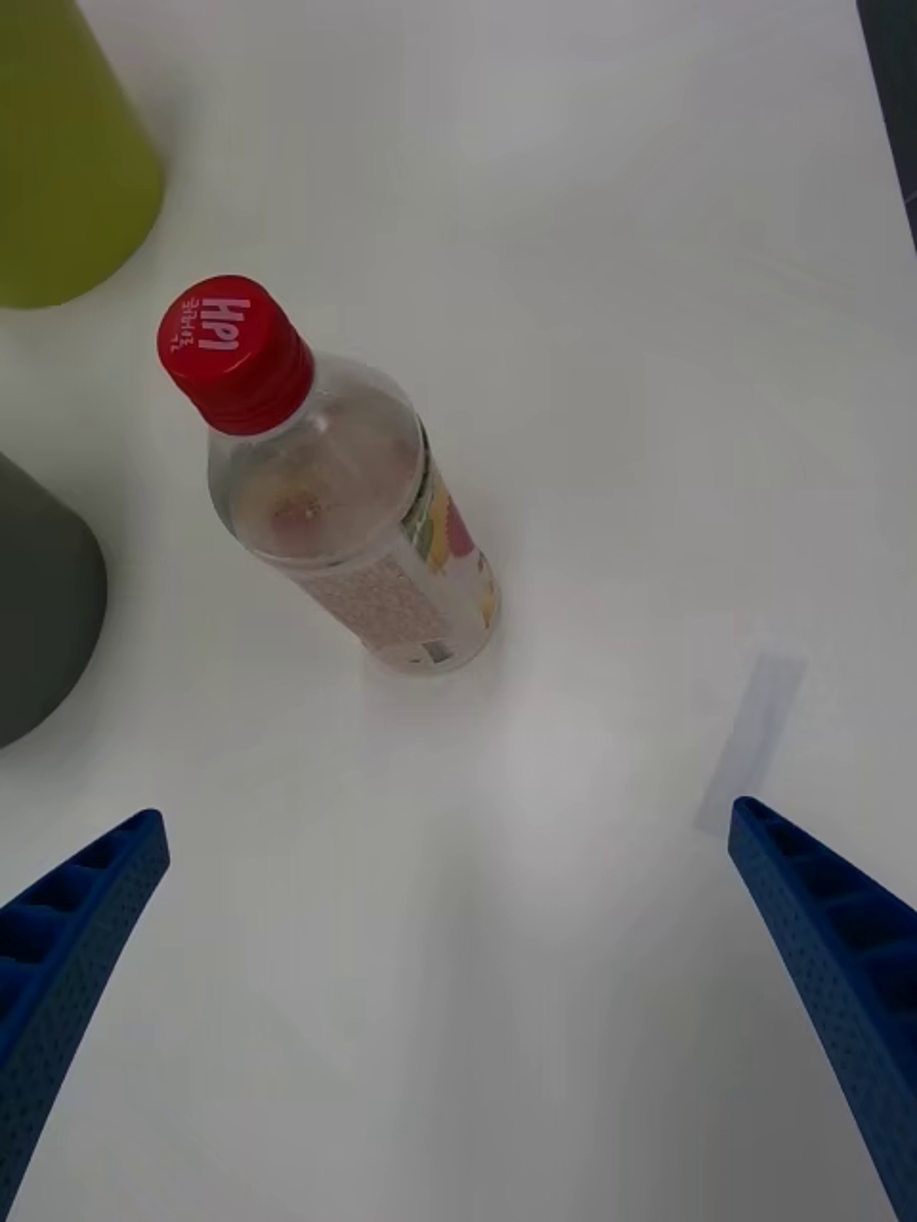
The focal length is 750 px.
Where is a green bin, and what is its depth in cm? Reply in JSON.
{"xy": [58, 153], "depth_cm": 40.8}
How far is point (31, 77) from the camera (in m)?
0.378
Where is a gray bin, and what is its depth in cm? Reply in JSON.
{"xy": [39, 602], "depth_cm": 35.6}
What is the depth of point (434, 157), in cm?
44.3
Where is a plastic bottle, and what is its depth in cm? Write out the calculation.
Location: (344, 495)
Edge pixels: (260, 557), (399, 389)
Span in the image = sqrt((399 - 260)^2 + (557 - 389)^2) = 218 px
Physical span: about 6.4 cm
Depth = focal length * physical span / span in the image = 750 * 6.4 / 218 = 22.0 cm
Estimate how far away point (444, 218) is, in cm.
42.8
